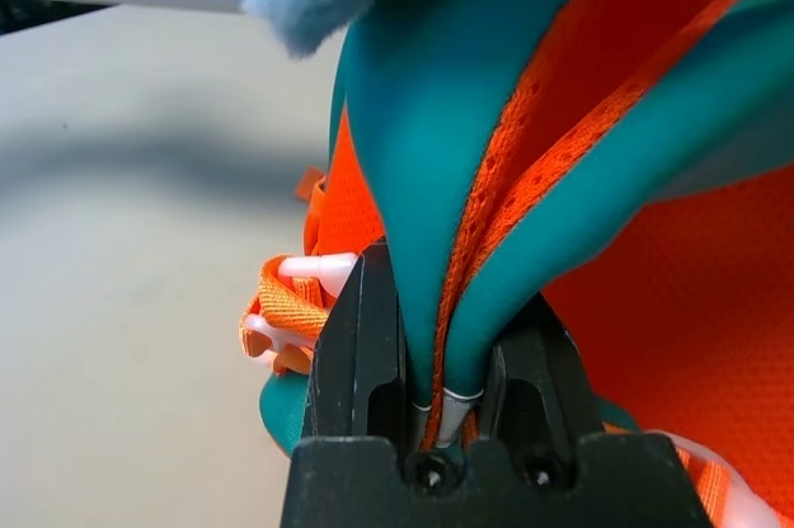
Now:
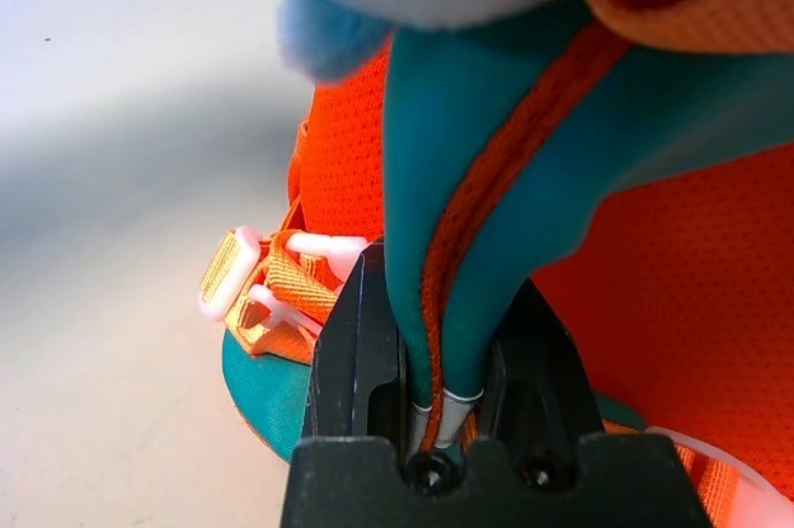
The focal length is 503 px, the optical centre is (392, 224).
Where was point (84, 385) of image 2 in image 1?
[102, 412]
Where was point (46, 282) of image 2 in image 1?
[64, 323]
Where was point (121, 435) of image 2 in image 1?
[138, 456]
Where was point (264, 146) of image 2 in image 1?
[261, 184]
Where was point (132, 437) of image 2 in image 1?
[149, 456]
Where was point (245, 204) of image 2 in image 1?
[245, 238]
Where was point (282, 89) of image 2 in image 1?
[275, 131]
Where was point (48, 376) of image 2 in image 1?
[69, 407]
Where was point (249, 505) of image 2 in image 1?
[260, 511]
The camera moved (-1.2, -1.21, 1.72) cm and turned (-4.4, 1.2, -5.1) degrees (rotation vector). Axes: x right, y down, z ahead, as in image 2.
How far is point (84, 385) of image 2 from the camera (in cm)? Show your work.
In image 1: (102, 412)
Lens distortion: small
Corrected for the turn = (102, 412) rotated by (4.4, -1.2, 5.1) degrees = (81, 345)
Disparity in y = 345 - 385 = -40 px
Pixels from centre = 345 - 224 = 121 px
Depth = (focal length * move down - pixels from centre * move ahead) / disparity = (503 * (-1.21) - 121 * 1.72) / (-40) = (-608.63 - 208.12) / (-40) = -816.75 / (-40) = 20.4 cm
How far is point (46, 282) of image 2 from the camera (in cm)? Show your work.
In image 1: (64, 323)
Lens distortion: small
Corrected for the turn = (64, 323) rotated by (4.4, -1.2, 5.1) degrees = (46, 255)
Disparity in y = 255 - 282 = -27 px
Pixels from centre = 255 - 224 = 31 px
Depth = (focal length * move down - pixels from centre * move ahead) / disparity = (503 * (-1.21) - 31 * 1.72) / (-27) = (-608.63 - 53.32) / (-27) = -661.95 / (-27) = 24.5 cm
